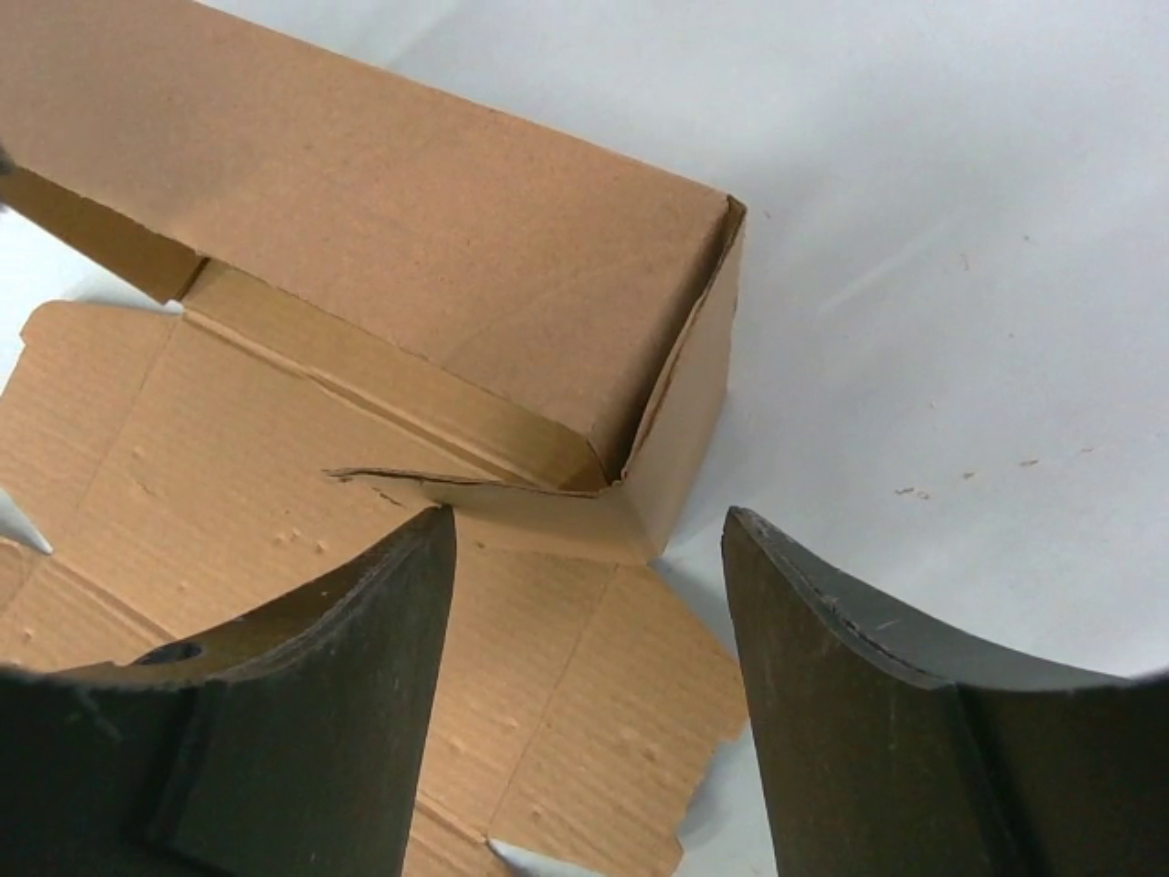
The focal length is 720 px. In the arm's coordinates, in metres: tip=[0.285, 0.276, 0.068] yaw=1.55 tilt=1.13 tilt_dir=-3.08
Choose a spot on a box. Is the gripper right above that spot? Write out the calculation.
Box: pixel (448, 302)
Where the gripper would land: (605, 530)
Offset right in the image ≈ -0.015 m
Offset up in the image ≈ 0.031 m
Image right, in the arm's axes = (cos(yaw), sin(yaw)) = (cos(1.55), sin(1.55)) = (0.021, 1.000)
Image up, in the arm's axes = (-sin(yaw), cos(yaw)) = (-1.000, 0.021)
Move = offset right × image right + offset up × image up = -0.015 × (0.021, 1.000) + 0.031 × (-1.000, 0.021) = (-0.031, -0.014) m
Goal = tip + move = (0.285, 0.276) + (-0.031, -0.014) = (0.254, 0.262) m
Length of the move = √((-0.031)² + (-0.014)²) = 0.034 m
Lined up (within 0.02 m)? 0.034 ≥ 0.02, so no
